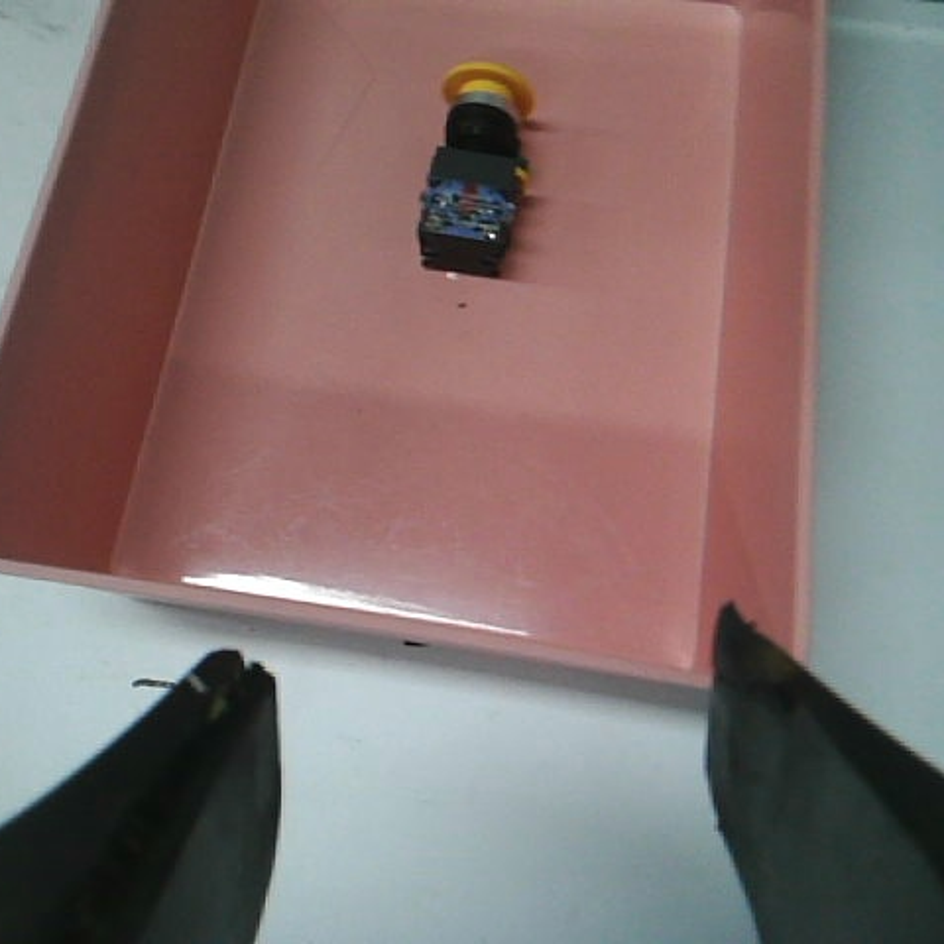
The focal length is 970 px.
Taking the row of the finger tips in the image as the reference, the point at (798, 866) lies below it.
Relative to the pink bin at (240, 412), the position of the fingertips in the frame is lower.
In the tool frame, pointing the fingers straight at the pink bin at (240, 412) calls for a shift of 3.7 inches to the left and 1.9 inches down.
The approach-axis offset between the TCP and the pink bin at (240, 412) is 10.2 inches.
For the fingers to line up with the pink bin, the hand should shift 3.7 inches to the left.
